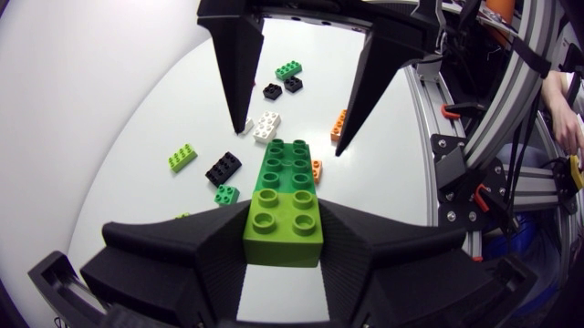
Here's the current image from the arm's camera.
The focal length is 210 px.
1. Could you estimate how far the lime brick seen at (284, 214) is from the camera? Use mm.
about 84 mm
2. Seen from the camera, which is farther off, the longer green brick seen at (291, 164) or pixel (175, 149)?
pixel (175, 149)
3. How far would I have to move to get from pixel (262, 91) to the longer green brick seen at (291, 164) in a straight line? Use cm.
about 39.9 cm
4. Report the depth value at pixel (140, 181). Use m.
about 0.411 m
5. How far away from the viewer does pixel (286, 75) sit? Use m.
about 0.491 m
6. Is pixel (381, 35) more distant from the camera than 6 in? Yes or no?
no
